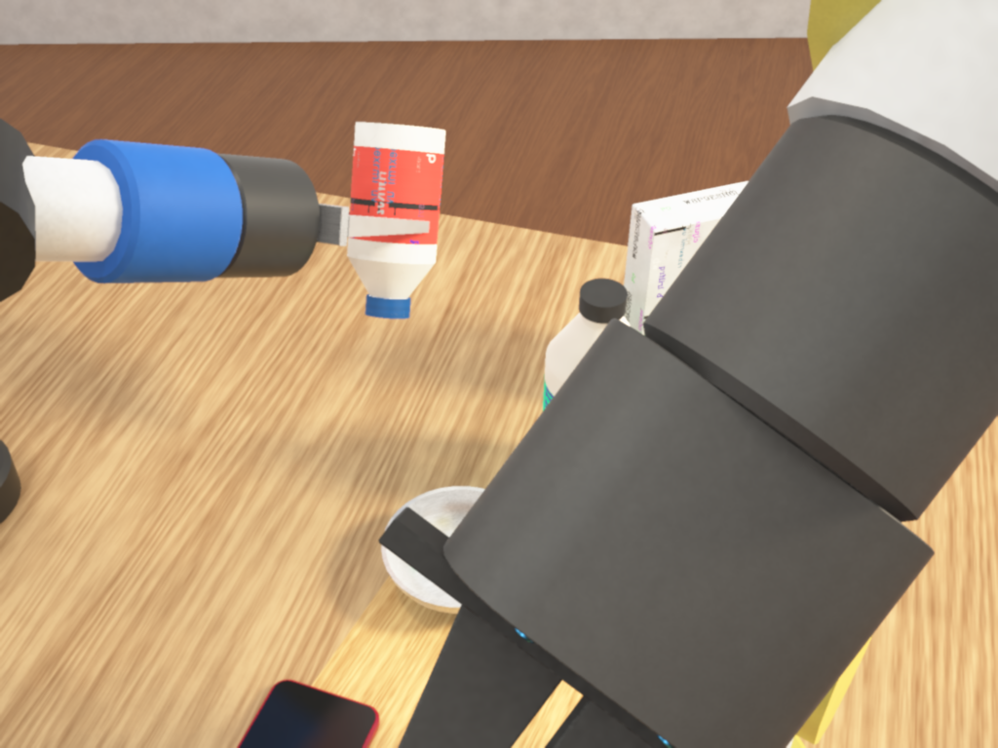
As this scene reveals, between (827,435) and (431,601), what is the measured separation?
0.546 m

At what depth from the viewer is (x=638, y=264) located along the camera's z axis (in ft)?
2.700

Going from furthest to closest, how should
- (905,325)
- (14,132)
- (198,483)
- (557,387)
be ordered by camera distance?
(198,483) > (557,387) > (14,132) > (905,325)

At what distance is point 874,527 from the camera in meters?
0.215

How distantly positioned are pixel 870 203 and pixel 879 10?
43 mm

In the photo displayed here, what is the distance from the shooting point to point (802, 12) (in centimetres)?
340.4

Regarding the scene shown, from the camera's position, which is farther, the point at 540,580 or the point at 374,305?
the point at 374,305

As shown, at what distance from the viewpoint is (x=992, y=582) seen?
78.4 cm

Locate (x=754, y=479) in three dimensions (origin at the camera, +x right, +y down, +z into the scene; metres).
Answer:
(0.047, 0.020, 0.216)

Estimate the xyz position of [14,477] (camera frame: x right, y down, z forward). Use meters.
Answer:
(-0.339, 0.073, 0.815)

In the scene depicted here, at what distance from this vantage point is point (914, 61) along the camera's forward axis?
21.1 centimetres

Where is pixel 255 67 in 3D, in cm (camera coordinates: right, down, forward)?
(-68.2, -86.0, 326.9)

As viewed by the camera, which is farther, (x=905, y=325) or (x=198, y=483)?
(x=198, y=483)

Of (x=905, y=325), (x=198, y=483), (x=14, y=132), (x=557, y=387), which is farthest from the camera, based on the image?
(x=198, y=483)

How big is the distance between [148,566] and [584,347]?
0.328 metres

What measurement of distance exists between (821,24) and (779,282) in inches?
2.46

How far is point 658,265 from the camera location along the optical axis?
807 mm

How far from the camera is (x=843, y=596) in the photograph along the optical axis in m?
0.216

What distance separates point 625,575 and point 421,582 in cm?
56.8

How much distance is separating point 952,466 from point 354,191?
580 mm

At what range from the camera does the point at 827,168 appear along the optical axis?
0.216m

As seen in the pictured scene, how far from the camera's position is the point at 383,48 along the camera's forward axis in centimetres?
336.9
